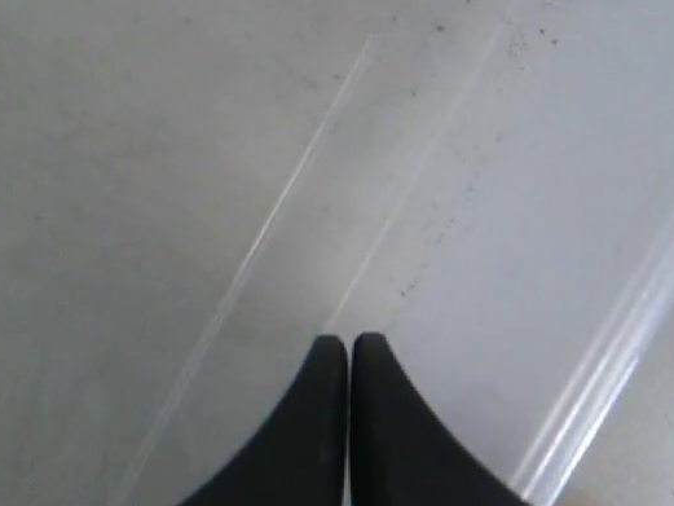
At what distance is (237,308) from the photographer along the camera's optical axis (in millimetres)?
144

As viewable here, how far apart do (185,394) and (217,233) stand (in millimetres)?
37

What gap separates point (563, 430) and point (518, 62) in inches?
3.78

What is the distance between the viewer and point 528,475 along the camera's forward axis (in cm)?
17.2

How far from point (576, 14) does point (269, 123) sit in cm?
7.6

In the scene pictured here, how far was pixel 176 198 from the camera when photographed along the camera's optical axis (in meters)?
0.136

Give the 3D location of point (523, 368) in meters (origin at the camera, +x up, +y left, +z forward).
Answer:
(-0.029, -0.048, 0.165)

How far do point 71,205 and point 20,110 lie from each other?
2.0 centimetres

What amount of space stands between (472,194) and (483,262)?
1.7cm

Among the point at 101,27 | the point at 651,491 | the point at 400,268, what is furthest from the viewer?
the point at 651,491

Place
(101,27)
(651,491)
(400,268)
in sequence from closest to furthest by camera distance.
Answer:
(101,27) → (400,268) → (651,491)

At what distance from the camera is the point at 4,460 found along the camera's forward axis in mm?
142

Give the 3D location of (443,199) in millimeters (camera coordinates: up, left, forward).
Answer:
(13, -25, 149)

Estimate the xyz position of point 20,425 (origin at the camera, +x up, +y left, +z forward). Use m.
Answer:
(-0.036, 0.067, 0.141)

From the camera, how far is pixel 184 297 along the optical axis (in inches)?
5.57

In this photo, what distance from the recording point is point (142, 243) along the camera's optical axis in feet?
0.448

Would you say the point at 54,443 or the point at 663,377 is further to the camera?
the point at 663,377

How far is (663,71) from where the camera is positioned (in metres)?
0.153

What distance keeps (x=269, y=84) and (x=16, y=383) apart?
0.082 metres

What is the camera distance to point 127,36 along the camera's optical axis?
0.126m

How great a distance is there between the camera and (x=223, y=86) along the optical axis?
13.2 centimetres

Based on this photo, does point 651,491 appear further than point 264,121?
Yes

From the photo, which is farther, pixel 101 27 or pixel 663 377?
pixel 663 377
